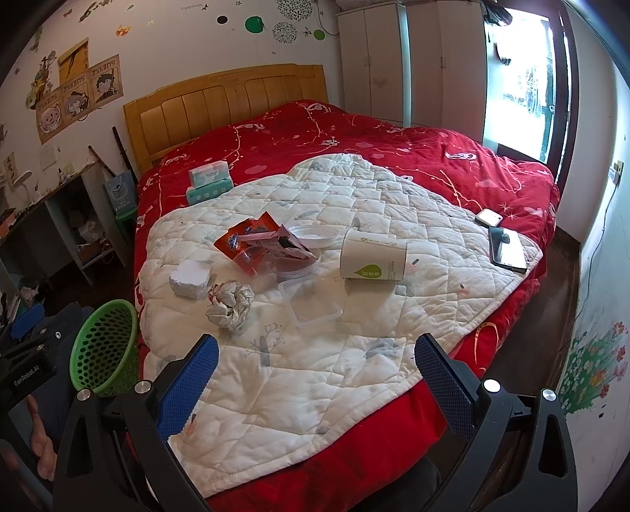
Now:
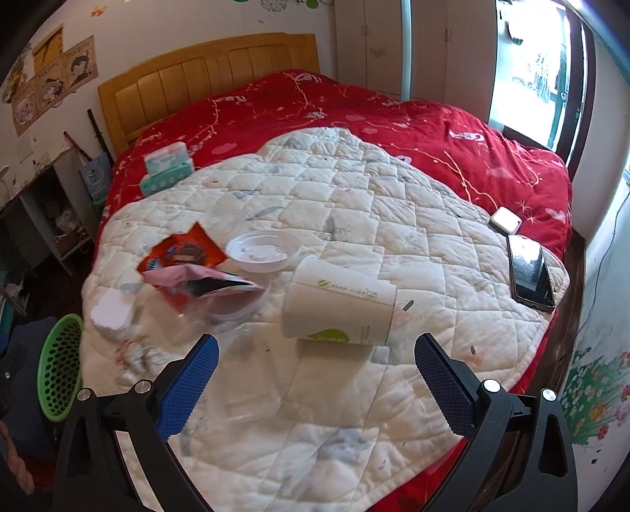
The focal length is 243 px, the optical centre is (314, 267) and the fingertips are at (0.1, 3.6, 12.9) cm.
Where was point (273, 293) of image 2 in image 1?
[322, 262]
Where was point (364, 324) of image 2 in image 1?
[390, 260]
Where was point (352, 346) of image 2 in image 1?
[382, 282]
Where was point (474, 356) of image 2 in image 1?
[463, 289]
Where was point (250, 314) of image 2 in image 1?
[307, 274]
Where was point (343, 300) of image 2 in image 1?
[377, 248]
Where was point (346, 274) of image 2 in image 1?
[376, 236]
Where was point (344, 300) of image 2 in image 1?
[377, 248]
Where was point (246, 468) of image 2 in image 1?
[317, 365]
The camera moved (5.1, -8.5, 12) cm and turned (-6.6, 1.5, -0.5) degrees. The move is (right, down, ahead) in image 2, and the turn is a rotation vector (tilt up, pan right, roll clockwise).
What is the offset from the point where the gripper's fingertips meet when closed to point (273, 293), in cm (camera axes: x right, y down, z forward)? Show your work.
Same point in image 1: (322, 262)
Lens distortion: small
With the camera's turn undone = (322, 262) rotated by (6.6, -1.5, 0.5) degrees = (316, 234)
Shift in y = 234 - 293 = -59 px
Pixels from centre = 234 - 267 = -33 px
Depth = (focal length * move down - pixels from centre * move ahead) / shift = (243 * (-8.5) - (-33) * 12) / (-59) = (-2065.5 - (-396)) / (-59) = -1669.5 / (-59) = 28.3 cm
Right of the camera = (x - centre x) * depth / focal length = (273 - 314) * 28.3 / 243 = -4.8 cm
Down from the camera = (y - centre y) * depth / focal length = (293 - 267) * 28.3 / 243 = 3.0 cm
From the fingertips = (right, down, depth) - fingertips = (-4.8, 3.0, 28.3) - (0.1, 3.6, 12.9) = (-4.9, -0.6, 15.4) cm
Between the fingers? no
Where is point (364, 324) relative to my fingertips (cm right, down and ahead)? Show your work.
Same point in image 1: (390, 260)
Lens distortion: small
With the camera's turn undone = (390, 260) rotated by (6.6, -1.5, 0.5) degrees = (384, 233)
Shift in y = 233 - 324 = -91 px
Pixels from centre = 233 - 267 = -34 px
Depth = (focal length * move down - pixels from centre * move ahead) / shift = (243 * (-8.5) - (-34) * 12) / (-91) = (-2065.5 - (-408)) / (-91) = -1657.5 / (-91) = 18.2 cm
Right of the camera ≈ 3.9 cm
Down from the camera ≈ 4.4 cm
From the fingertips = (right, down, depth) - fingertips = (3.9, 4.4, 18.2) - (0.1, 3.6, 12.9) = (3.8, 0.8, 5.3) cm
Between the fingers? no
